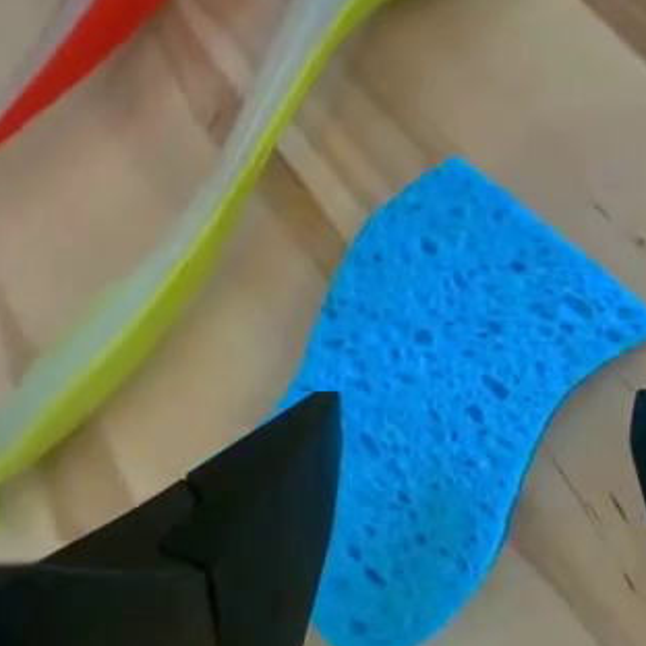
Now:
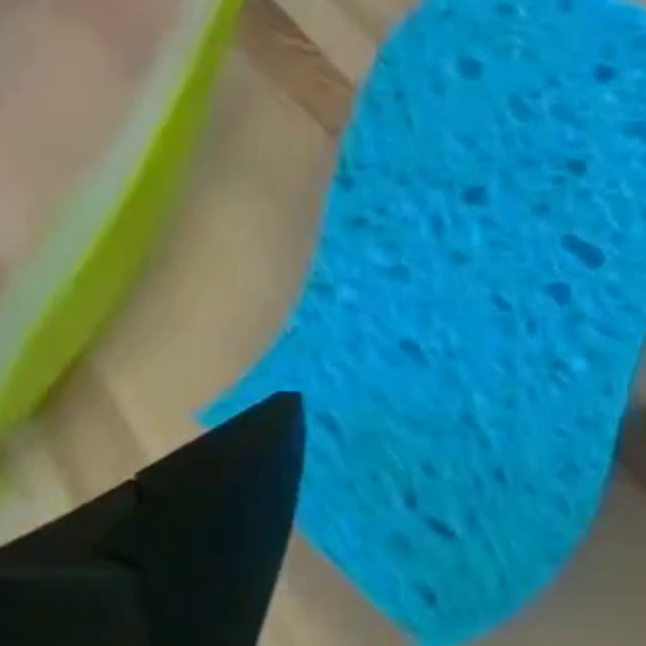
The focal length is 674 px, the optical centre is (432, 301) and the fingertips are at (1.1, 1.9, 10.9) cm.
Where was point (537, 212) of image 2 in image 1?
[465, 355]
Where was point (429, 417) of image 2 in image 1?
[375, 493]
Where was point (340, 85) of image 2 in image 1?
[330, 232]
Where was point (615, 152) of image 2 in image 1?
[521, 321]
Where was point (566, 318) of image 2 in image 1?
[477, 431]
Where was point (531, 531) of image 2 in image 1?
[440, 583]
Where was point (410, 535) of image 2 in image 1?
[351, 580]
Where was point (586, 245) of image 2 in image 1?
[497, 382]
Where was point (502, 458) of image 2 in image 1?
[424, 527]
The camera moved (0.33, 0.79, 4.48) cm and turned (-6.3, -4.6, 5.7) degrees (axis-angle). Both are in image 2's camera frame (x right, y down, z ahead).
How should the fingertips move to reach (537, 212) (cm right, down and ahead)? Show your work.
In image 1: (465, 355)
Lens distortion: small
Corrected for the turn = (465, 355) rotated by (6.3, 4.6, -5.7) degrees = (521, 275)
Shift in y = 275 − 212 = 63 px
Pixels from centre = 275 − 301 = -26 px
Depth = (focal length × move down − pixels from centre × move ahead) / shift = (674 × 0.79 − (-26) × 4.48) / 63 = (532.46 − (-116.48)) / 63 = 648.94 / 63 = 10.3 cm
Right of the camera = (x − centre x) × depth / focal length = (537 − 432) × 10.3 / 674 = 1.6 cm
Down from the camera = (y − centre y) × depth / focal length = (212 − 301) × 10.3 / 674 = -1.4 cm
Offset = (right, down, depth) − fingertips = (1.6, -1.4, 10.3) − (1.1, 1.9, 10.9) = (0.5, -3.3, -0.6) cm
Between the fingers? no
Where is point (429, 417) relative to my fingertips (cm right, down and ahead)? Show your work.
In image 1: (375, 493)
Lens distortion: small, but there's too little parallax to triangulate reliably
Depth by eye ≈ 11.1 cm
Right of the camera = (x − centre x) × depth / focal length = (429 − 432) × 11.1 / 674 = 0.0 cm
Down from the camera = (y − centre y) × depth / focal length = (417 − 301) × 11.1 / 674 = 1.9 cm
Offset = (right, down, depth) − fingertips = (0.0, 1.9, 11.1) − (1.1, 1.9, 10.9) = (-1.1, 0.0, 0.2) cm
Between the fingers? yes
